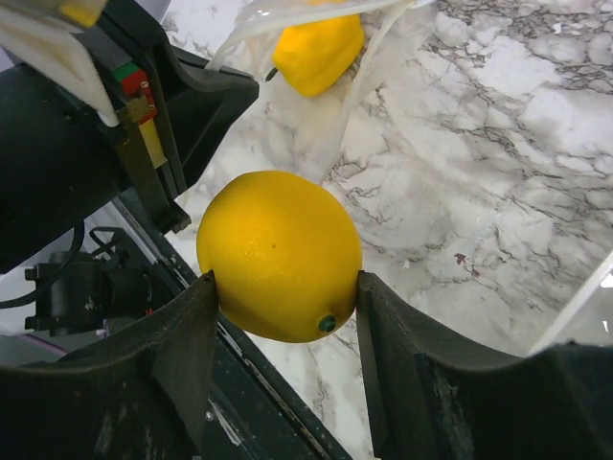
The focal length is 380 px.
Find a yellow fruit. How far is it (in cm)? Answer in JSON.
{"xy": [278, 240], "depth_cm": 12.7}
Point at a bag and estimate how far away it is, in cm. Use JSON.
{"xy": [397, 26], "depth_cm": 35.8}
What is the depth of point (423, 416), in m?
0.069
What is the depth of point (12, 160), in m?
0.118
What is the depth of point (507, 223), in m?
0.301
